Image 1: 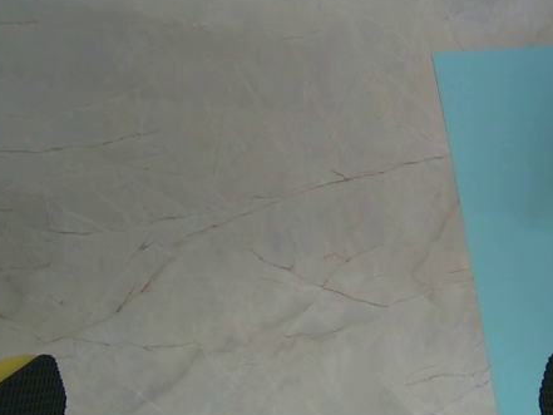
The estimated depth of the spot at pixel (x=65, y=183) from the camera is 5.3 in.
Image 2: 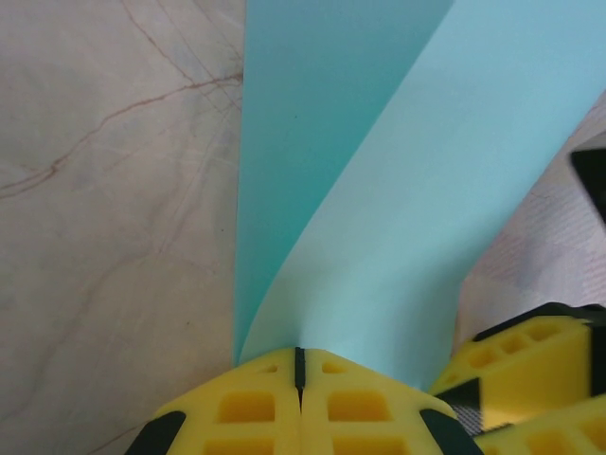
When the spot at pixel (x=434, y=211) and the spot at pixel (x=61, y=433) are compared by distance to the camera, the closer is the spot at pixel (x=61, y=433).
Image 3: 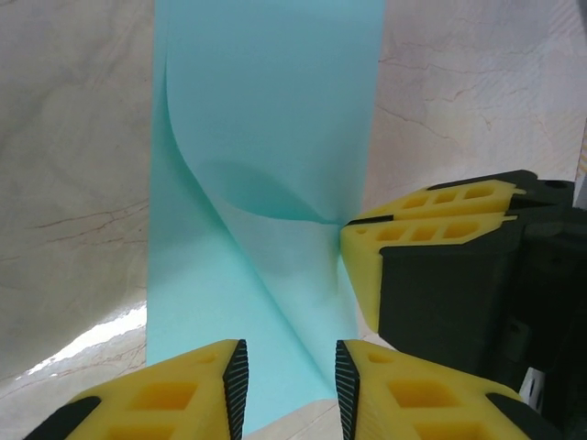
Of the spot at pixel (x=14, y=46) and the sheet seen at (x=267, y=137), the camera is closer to the spot at pixel (x=14, y=46).
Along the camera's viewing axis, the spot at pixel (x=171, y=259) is 4.4 in out.
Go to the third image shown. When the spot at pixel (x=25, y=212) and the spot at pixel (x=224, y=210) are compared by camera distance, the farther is the spot at pixel (x=224, y=210).
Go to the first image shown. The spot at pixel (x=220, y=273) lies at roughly 6.1 in from the camera.
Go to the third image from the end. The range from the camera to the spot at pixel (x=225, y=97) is 6.2 in.
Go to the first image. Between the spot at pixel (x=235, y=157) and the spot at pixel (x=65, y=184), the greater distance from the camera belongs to the spot at pixel (x=235, y=157).
